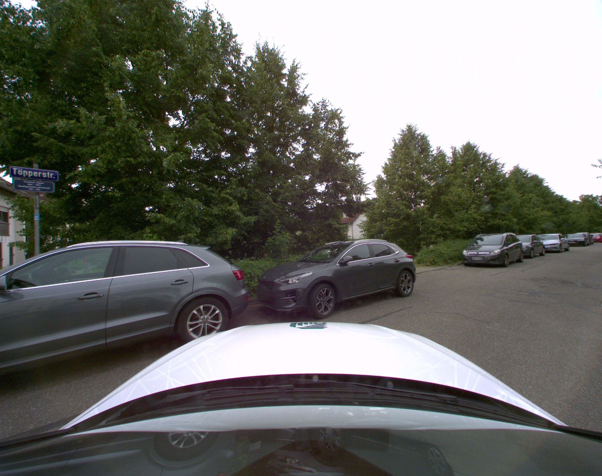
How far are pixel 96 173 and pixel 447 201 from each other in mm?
16920

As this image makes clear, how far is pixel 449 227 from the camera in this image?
1537 cm

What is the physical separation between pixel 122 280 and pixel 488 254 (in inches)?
519

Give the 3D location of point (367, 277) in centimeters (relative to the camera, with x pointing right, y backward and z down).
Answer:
(138, -502, 89)

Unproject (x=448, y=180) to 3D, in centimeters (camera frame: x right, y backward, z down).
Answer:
(954, -1502, -369)

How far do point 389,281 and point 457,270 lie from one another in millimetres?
6481

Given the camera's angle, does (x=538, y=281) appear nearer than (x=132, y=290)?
No

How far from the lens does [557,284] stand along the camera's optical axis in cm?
672

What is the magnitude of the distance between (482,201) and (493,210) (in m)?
1.58

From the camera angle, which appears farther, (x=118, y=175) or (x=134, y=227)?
(x=134, y=227)

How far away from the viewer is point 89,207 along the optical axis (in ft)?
25.5

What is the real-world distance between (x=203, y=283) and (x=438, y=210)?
16.8 m

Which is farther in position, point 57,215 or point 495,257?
point 495,257

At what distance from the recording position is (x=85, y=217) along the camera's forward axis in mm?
8197

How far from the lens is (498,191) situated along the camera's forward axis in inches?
804

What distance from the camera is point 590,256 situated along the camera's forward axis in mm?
13791

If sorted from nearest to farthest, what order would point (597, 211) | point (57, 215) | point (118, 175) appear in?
1. point (118, 175)
2. point (57, 215)
3. point (597, 211)

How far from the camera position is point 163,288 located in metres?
3.09

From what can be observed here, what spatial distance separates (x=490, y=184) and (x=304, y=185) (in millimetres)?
20285

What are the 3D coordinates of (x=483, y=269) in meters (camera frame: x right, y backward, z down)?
(7.92, -10.02, 1.43)

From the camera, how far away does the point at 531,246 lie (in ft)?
44.8

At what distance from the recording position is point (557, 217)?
119 feet

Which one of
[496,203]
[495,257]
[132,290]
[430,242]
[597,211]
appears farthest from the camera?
[597,211]
